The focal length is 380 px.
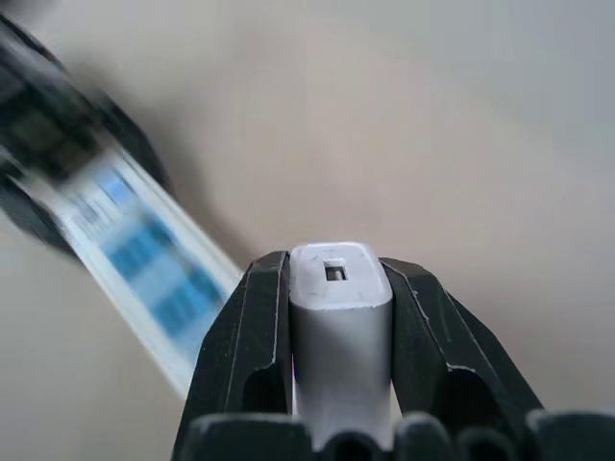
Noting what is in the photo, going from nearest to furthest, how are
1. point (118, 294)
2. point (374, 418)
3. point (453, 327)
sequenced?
1. point (453, 327)
2. point (374, 418)
3. point (118, 294)

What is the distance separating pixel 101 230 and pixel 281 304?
171mm

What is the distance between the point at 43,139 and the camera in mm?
221

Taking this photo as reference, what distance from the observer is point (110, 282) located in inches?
7.58

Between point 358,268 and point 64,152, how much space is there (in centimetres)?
21.4

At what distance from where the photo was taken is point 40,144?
221 mm

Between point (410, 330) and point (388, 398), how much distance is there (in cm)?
2.5

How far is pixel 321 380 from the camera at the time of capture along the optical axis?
82 mm

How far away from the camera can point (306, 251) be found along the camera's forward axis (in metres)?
0.097

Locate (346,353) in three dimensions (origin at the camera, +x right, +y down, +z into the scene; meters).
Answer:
(0.009, 0.026, 0.079)

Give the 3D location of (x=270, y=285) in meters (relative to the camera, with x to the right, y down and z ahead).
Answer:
(-0.006, 0.011, 0.077)

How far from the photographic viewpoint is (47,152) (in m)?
0.223

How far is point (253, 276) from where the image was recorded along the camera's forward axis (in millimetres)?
81

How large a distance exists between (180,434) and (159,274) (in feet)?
0.494

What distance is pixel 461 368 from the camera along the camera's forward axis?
60 millimetres

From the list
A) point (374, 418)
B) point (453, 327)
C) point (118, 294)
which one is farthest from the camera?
point (118, 294)

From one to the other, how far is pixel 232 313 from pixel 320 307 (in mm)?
18

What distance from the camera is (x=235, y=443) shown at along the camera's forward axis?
4.8cm

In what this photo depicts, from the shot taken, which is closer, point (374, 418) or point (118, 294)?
point (374, 418)

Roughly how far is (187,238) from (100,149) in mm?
85

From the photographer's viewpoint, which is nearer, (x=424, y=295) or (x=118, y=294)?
(x=424, y=295)

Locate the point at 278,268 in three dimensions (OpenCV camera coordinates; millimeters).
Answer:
(-5, 8, 84)

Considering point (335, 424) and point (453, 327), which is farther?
point (335, 424)
